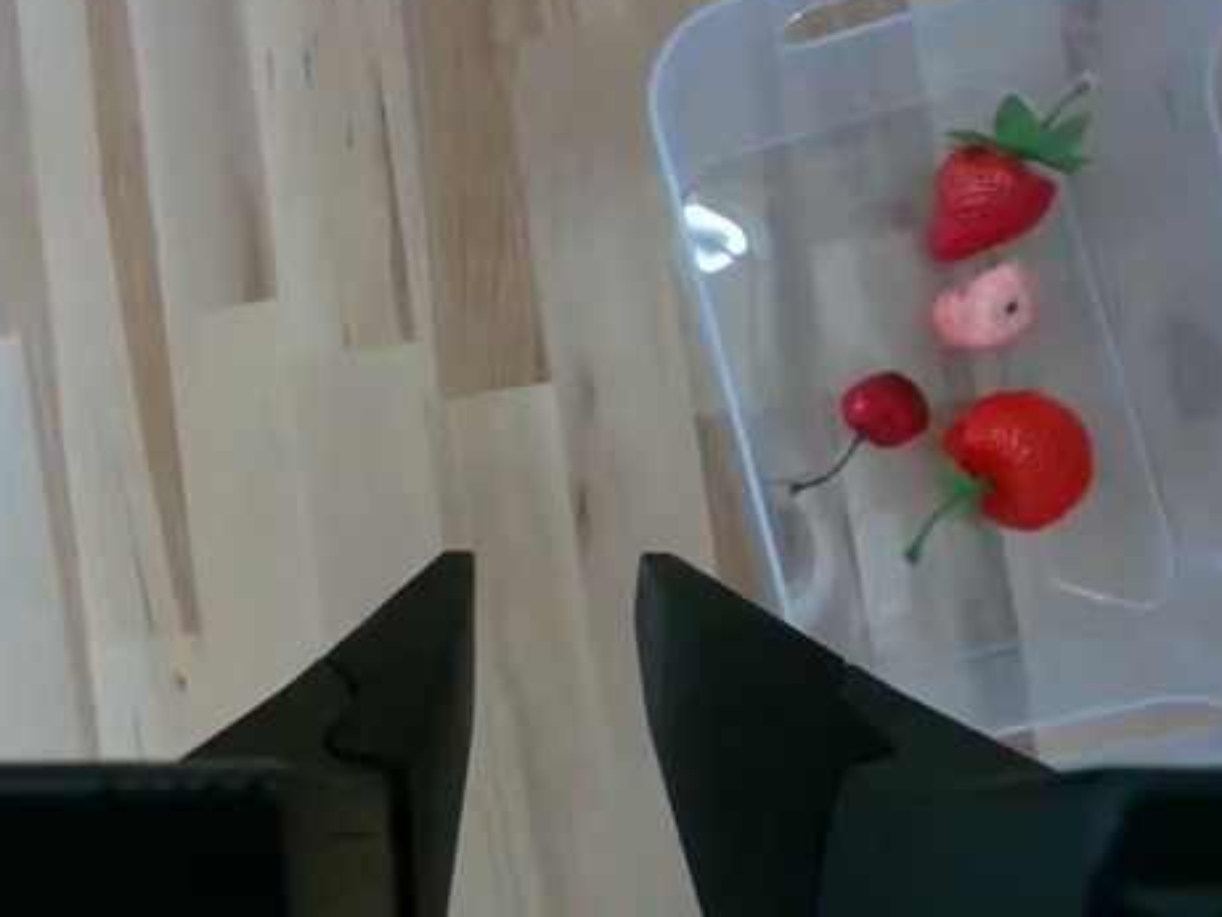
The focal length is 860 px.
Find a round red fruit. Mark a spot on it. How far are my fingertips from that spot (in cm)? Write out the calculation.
Where the fingertips would meet: at (574, 597), depth ~ 11.0 cm
Round red fruit: at (1019, 459), depth ~ 24.6 cm
Ahead = object depth - fingertip depth = 24.6 - 11.0 = 13.6 cm
Right of the fingertips ~ 14.1 cm
Down from the fingertips ~ -1.6 cm
Distance = sqrt(ahead**2 + right**2 + down**2) = sqrt(13.6**2 + 14.1**2 + (-1.6)**2) = 19.7 cm
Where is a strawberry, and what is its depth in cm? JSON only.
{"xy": [992, 186], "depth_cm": 24.3}
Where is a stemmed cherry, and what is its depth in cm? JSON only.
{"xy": [884, 404], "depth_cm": 26.3}
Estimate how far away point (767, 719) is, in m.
0.070
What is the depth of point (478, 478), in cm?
29.1
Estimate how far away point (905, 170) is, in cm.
27.4
